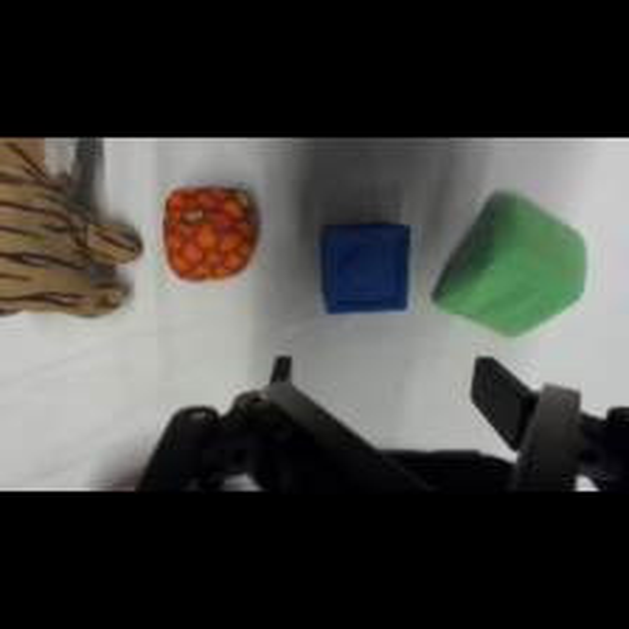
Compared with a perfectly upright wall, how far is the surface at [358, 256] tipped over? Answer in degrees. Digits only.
86

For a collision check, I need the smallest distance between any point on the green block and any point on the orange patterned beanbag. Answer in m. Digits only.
0.145

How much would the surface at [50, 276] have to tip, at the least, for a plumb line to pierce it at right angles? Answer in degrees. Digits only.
53

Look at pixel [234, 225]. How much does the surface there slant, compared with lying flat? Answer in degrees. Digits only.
42

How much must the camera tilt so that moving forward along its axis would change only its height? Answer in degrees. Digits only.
15

